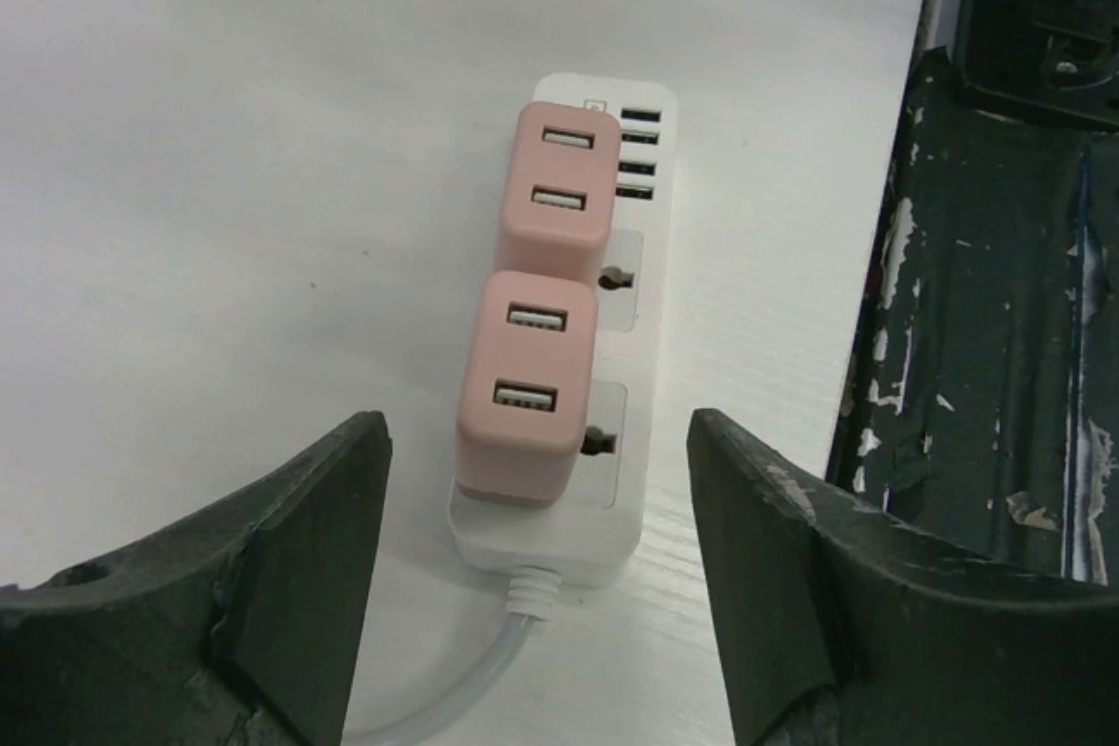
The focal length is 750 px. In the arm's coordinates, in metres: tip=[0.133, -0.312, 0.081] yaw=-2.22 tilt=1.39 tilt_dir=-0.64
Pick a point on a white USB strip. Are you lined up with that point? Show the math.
White USB strip: pixel (575, 539)
Spot straight below the gripper: (537, 426)
Error right in the picture: about 0.007 m
Error up in the picture: about -0.011 m
Picture right, in the arm's axes = (cos(yaw), sin(yaw)) = (cos(-2.22), sin(-2.22)) = (-0.605, -0.797)
Picture up, in the arm's axes = (-sin(yaw), cos(yaw)) = (0.797, -0.605)
Move = error right * picture right + error up * picture up = 0.007 * (-0.605, -0.797) + (-0.011) * (0.797, -0.605) = (-0.013, 0.001) m
New position = tip + move = (0.133, -0.312) + (-0.013, 0.001) = (0.120, -0.311) m
Length of the move = sqrt((-0.013)^2 + 0.001^2) = 0.013 m
Lined up (within 0.02 m)? 0.013 < 0.02, so yes
